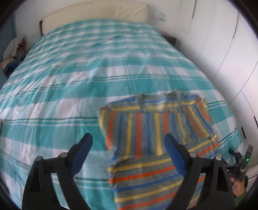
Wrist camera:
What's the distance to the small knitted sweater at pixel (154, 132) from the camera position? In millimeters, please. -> Its depth is about 248 mm.
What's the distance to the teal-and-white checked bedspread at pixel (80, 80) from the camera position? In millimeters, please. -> Its depth is about 346 mm.
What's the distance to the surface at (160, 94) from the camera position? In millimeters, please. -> Its depth is about 321 mm.
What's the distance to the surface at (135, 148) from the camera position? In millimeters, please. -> Its depth is about 225 mm.
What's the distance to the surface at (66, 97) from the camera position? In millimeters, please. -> Its depth is about 293 mm.
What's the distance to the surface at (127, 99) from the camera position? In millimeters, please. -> Its depth is about 305 mm.
